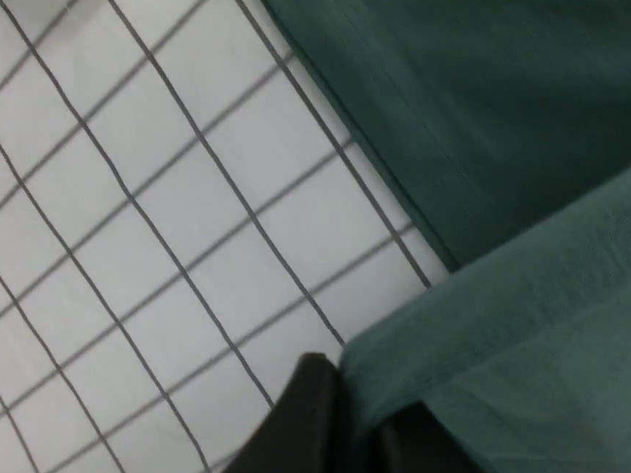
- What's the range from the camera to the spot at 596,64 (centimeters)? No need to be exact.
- About 23 cm from the camera.
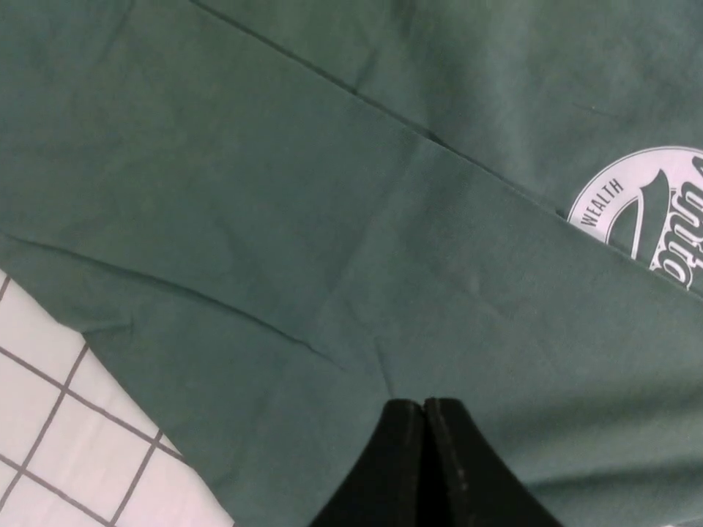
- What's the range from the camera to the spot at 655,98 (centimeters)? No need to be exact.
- About 26 cm from the camera.
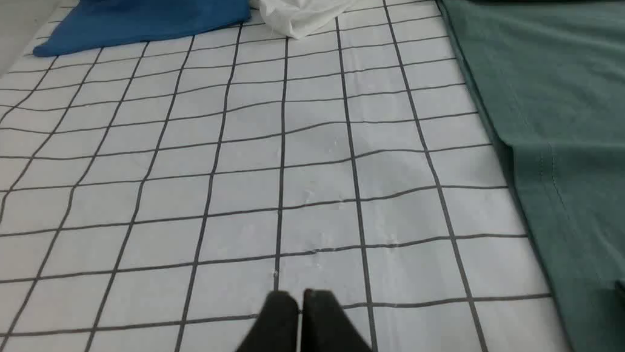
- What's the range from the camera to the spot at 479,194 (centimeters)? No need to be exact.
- About 32 cm from the camera.
